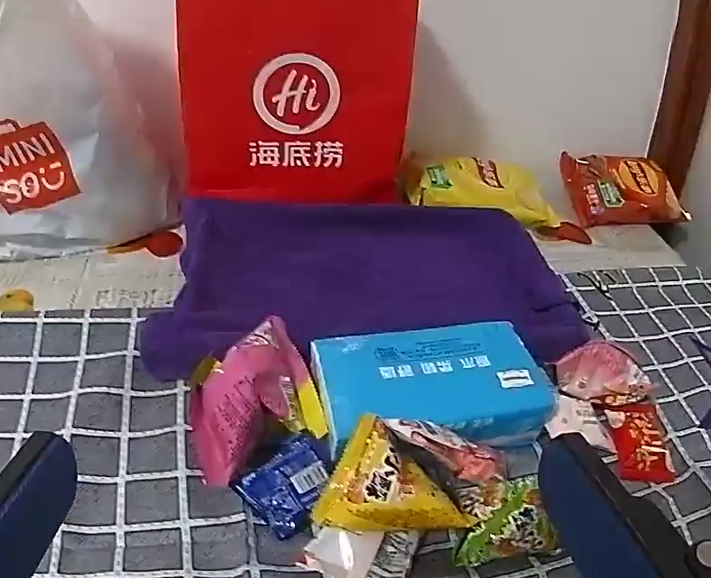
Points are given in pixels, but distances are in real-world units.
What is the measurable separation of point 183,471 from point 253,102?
0.349 metres

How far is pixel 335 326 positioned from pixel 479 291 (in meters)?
0.153

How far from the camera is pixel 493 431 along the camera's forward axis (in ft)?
1.175

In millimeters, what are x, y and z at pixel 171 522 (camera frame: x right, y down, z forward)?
(-113, 148, 313)

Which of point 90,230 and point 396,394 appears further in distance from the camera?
point 90,230

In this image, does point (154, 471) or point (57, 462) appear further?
point (154, 471)

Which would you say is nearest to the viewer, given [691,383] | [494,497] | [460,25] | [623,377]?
[494,497]

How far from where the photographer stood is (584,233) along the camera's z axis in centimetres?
66.1

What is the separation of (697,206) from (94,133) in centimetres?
81.9

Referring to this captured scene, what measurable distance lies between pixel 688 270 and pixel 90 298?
0.670m

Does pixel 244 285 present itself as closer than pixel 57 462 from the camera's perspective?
No

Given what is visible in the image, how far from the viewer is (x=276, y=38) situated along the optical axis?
0.476m

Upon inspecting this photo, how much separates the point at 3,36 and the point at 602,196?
2.297 ft

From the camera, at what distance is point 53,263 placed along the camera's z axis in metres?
0.515

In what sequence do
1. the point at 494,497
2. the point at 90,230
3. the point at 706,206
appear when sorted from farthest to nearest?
the point at 706,206 > the point at 90,230 > the point at 494,497

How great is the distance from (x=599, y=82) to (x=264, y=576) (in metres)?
0.734

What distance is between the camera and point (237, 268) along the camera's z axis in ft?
1.687

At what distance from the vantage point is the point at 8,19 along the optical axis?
34.6 cm

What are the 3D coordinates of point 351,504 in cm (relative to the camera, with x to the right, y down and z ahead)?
(-0.1, 11.9, 29.2)

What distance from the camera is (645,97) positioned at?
0.728 m

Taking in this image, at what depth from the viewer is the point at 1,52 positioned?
362mm

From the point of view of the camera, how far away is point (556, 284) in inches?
19.37

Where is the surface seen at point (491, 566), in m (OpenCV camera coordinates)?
(0.085, 0.168, 0.302)
